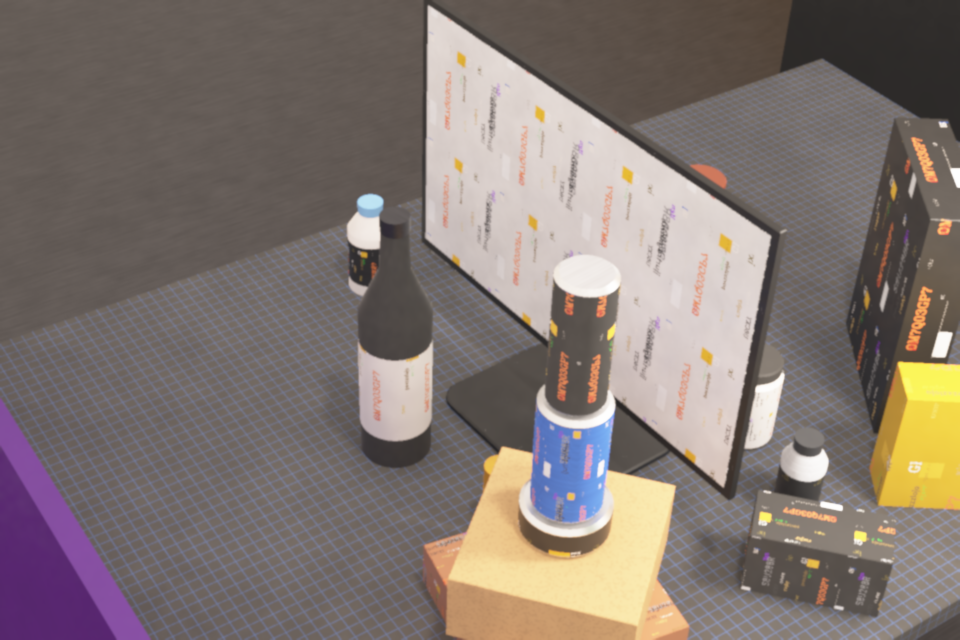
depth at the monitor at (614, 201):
142 cm.
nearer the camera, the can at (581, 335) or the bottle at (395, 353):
The can.
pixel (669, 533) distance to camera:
154 cm.
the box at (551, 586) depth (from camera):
132 cm.
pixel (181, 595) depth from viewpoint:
146 cm.
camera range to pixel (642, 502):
140 cm.
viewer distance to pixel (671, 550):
153 cm.
